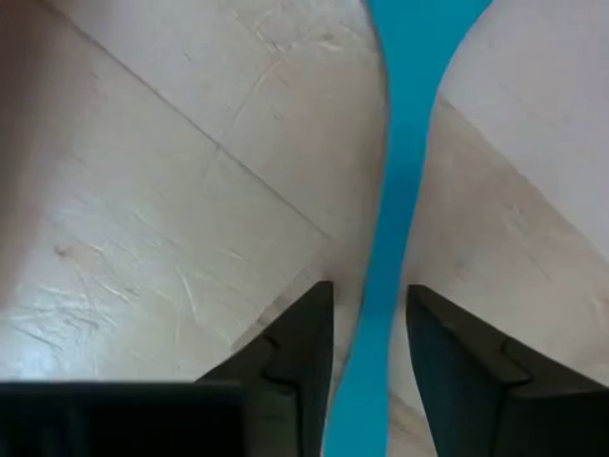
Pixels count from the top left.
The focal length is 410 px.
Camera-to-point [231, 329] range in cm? About 11.7 cm from the camera.
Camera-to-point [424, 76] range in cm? About 9.4 cm from the camera.
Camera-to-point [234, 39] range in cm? About 9.5 cm from the camera.
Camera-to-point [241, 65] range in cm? About 9.6 cm from the camera.
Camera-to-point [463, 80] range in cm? About 9.3 cm from the camera.
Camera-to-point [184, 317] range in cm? About 11.7 cm from the camera.
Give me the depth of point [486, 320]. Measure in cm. The camera is 11.1 cm from point [486, 320].
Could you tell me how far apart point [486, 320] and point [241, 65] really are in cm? Close to 9.2 cm.
